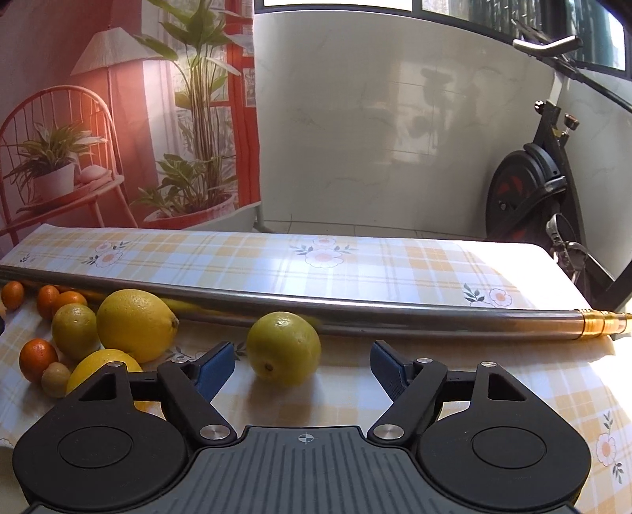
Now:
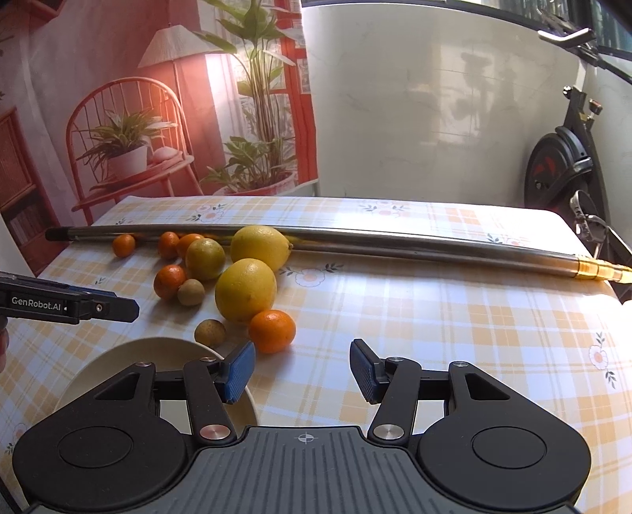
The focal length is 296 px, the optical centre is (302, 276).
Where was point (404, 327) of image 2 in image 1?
hidden
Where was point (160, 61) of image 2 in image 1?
[95, 67]
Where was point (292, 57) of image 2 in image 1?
[238, 66]
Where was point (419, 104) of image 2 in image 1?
[374, 120]
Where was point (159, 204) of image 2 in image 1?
[65, 237]
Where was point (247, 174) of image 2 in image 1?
[182, 197]
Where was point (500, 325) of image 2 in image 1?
hidden
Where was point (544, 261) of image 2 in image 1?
[543, 325]
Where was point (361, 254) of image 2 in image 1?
hidden
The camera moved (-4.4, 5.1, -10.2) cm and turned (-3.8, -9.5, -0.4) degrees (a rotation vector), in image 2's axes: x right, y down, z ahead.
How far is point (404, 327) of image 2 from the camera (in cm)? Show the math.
In image 1: hidden, so can't triangulate
Depth by eye: about 24.9 cm
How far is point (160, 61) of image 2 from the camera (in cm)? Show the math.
In image 1: (95, 67)
Lens distortion: too large to triangulate
Depth by eye: about 66.0 cm
